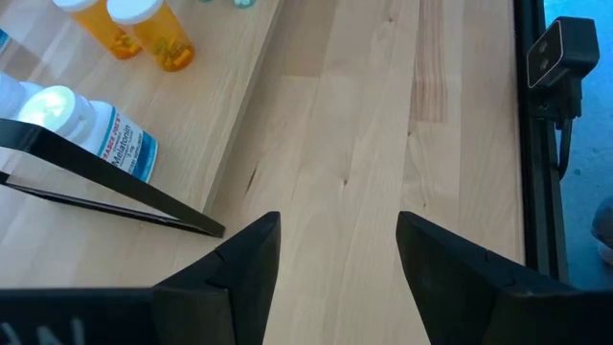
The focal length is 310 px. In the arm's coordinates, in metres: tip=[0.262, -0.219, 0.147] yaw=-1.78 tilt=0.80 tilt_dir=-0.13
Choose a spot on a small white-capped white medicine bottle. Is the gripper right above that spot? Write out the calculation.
Small white-capped white medicine bottle: at (17, 90)
Going straight down, the gripper lands at: (338, 283)
Error right in the image ≈ -0.218 m
Error up in the image ≈ 0.117 m
Image right, in the arm's axes = (cos(yaw), sin(yaw)) = (cos(-1.78), sin(-1.78)) = (-0.208, -0.978)
Image up, in the arm's axes = (-sin(yaw), cos(yaw)) = (0.978, -0.208)
Move = error right · image right + error up · image up = -0.218 · (-0.208, -0.978) + 0.117 · (0.978, -0.208) = (0.160, 0.189) m
Target = tip + move = (0.262, -0.219) + (0.160, 0.189) = (0.422, -0.030) m
Length of the move = √(0.160² + 0.189²) = 0.248 m
Lined up (within 0.02 m)? 0.248 ≥ 0.02, so no
